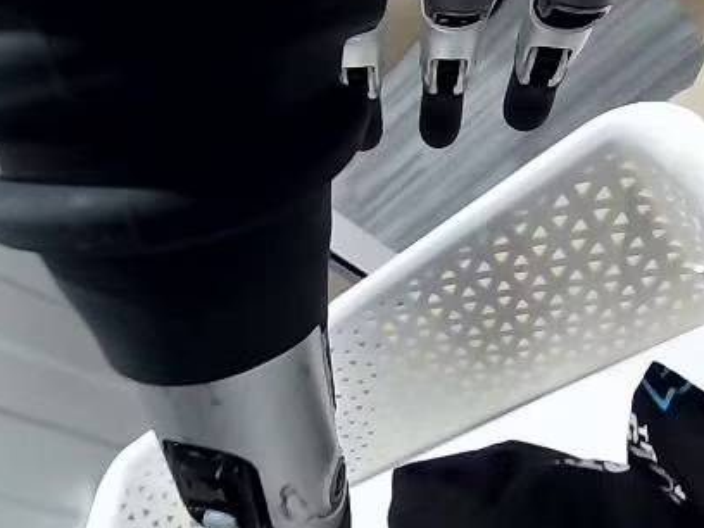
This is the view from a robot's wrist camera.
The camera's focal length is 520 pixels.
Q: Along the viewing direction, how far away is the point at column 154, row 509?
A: 33.8cm
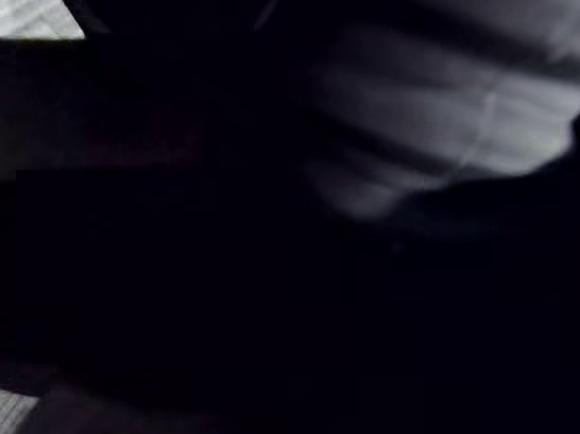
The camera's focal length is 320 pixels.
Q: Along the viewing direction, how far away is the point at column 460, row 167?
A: 6.2cm
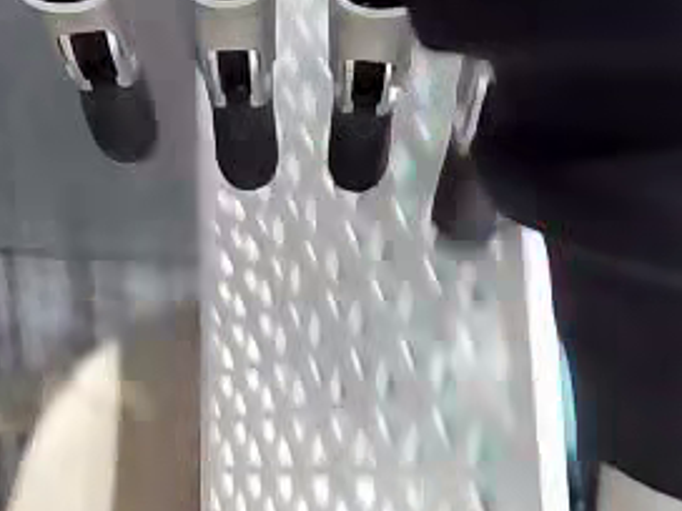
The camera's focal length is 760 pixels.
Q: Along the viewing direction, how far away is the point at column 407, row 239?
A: 14.6cm
